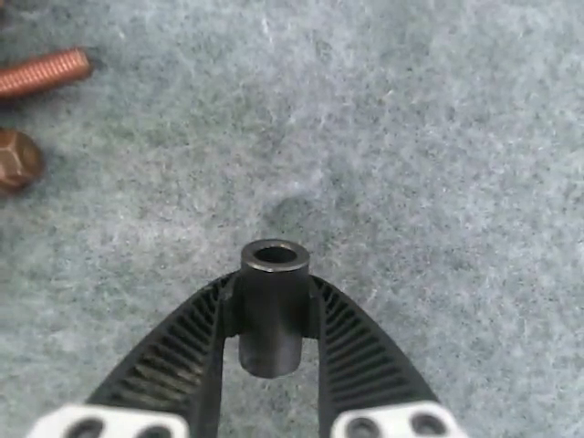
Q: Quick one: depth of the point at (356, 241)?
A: 15.0cm
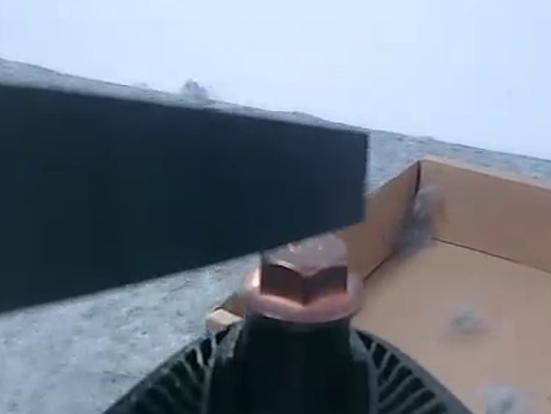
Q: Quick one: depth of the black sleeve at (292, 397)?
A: 11.5cm
